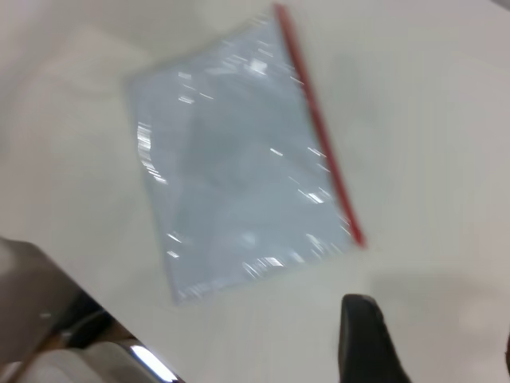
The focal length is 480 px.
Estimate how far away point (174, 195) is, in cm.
61.1
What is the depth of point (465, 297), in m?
0.515
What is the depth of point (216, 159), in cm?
60.5
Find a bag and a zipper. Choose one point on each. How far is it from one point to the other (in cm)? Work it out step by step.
Bag: at (238, 159), depth ≈ 59.8 cm
Zipper: at (322, 136), depth ≈ 57.6 cm
Gap across the image ≈ 10.4 cm
Depth gap = 59.8 - 57.6 = 2.2 cm
Total distance = √(gap across the image² + depth gap²) = √(10.4² + 2.2²) = 10.6 cm
